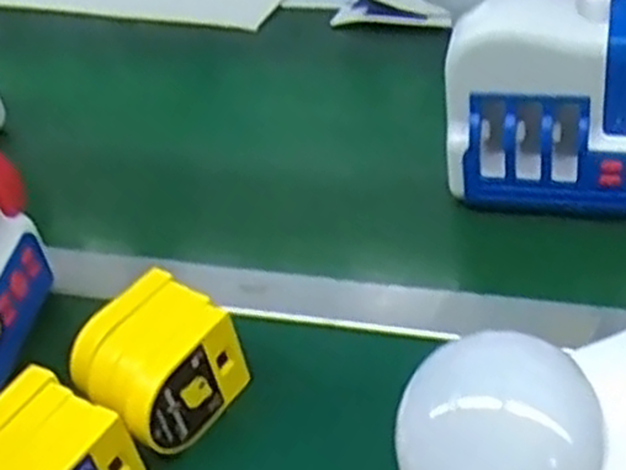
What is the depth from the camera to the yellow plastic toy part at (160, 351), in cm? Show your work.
Opposite edges: (95, 312), (217, 420)
True size parallel to the image plane ≈ 9.2 cm
Size in pixels = sqrt((217 - 95)^2 + (420 - 312)^2) = 163 px
Focal length ≈ 860 px
Distance from the camera = focal length * true size / size in pixels = 860 * 9.2 / 163 = 48.5 cm
